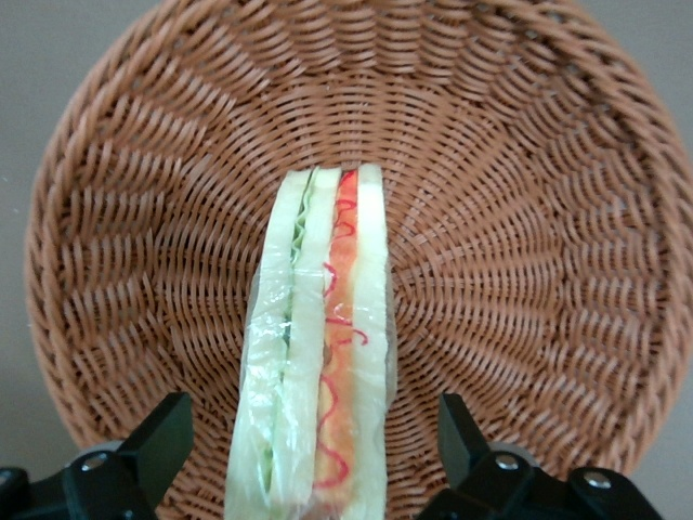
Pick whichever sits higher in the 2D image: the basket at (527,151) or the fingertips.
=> the basket at (527,151)
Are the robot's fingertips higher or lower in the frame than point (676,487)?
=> higher
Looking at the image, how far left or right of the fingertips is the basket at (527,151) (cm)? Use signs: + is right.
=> +10.4
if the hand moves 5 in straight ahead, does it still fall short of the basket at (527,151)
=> no
